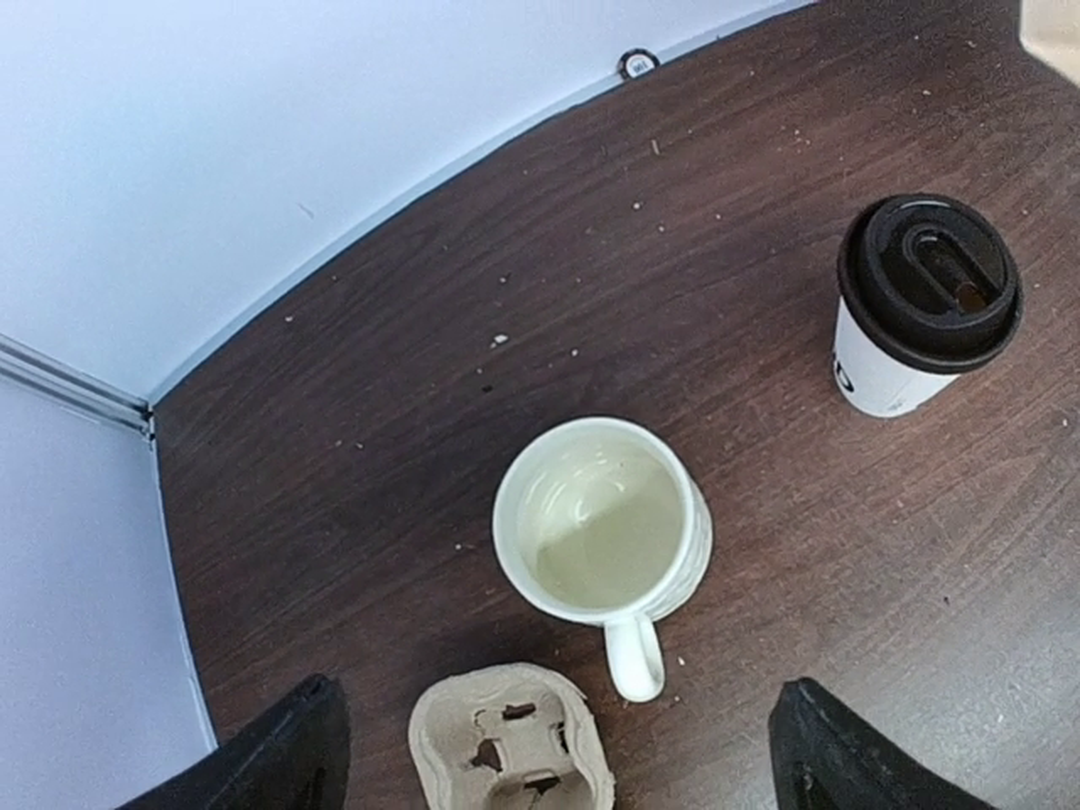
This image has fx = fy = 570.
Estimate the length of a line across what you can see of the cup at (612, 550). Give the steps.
Actual size: about 8.3 cm
Opposite edges: (550, 613), (687, 476)
Size in the image = sqrt((687 - 550)^2 + (613 - 476)^2) = 194 px
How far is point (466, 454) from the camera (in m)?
0.366
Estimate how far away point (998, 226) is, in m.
0.302
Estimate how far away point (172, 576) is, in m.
0.417
